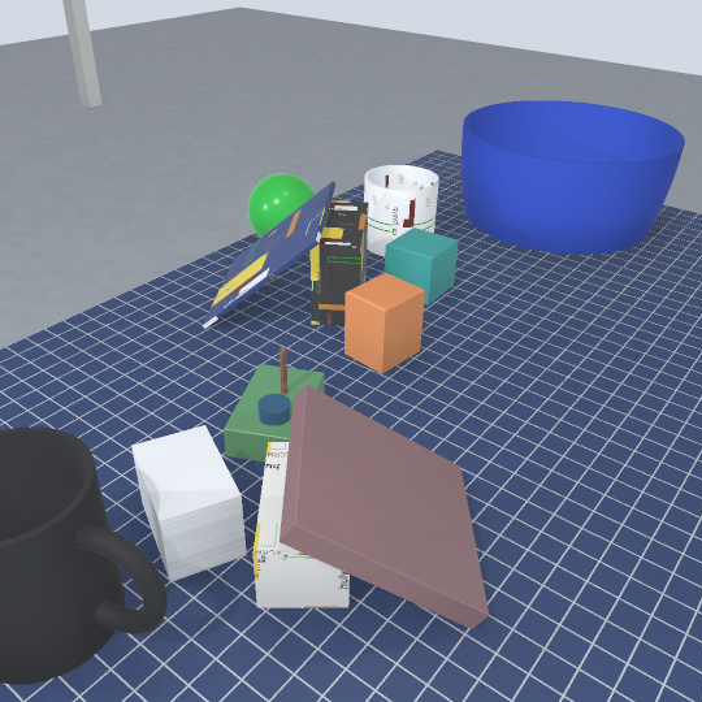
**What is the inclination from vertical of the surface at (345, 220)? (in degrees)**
90

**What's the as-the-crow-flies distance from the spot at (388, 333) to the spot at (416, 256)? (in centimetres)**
11

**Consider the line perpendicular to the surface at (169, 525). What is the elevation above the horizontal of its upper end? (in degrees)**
1

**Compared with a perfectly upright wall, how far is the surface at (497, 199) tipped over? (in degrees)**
7

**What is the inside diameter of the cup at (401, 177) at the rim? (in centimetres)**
6

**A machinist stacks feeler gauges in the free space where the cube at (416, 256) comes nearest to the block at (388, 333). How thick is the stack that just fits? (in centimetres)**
6

